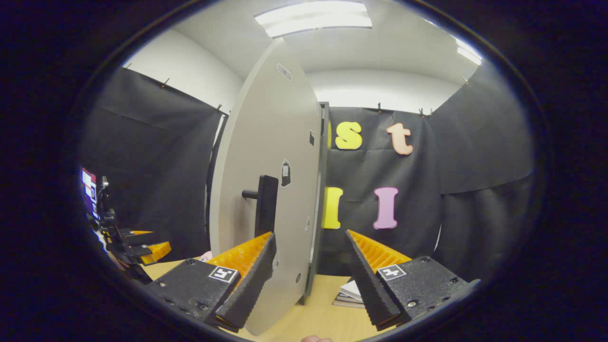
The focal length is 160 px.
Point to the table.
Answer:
(328, 320)

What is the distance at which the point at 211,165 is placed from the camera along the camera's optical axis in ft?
3.310

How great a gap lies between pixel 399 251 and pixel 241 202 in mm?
941

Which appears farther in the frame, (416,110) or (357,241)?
(416,110)

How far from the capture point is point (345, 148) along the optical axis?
36.69 inches

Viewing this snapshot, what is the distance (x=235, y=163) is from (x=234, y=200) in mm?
45

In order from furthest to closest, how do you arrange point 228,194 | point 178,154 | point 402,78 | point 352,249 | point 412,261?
1. point 402,78
2. point 178,154
3. point 228,194
4. point 352,249
5. point 412,261

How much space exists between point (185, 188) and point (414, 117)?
5.742 ft

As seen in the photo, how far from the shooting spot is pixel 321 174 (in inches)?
17.83

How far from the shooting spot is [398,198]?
29.49 inches

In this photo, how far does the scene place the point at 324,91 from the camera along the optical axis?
125.8 centimetres

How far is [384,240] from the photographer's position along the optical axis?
709 mm

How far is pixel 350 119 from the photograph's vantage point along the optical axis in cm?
98.3

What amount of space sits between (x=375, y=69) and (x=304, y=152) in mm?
1819

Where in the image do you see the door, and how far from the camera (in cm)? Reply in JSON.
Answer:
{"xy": [273, 204], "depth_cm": 17.3}

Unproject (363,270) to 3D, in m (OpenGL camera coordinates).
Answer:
(0.041, -0.076, -0.080)

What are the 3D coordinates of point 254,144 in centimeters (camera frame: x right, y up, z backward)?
(-6.4, 4.3, -18.0)

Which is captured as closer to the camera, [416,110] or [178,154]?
[178,154]

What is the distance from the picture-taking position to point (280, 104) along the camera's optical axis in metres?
0.236
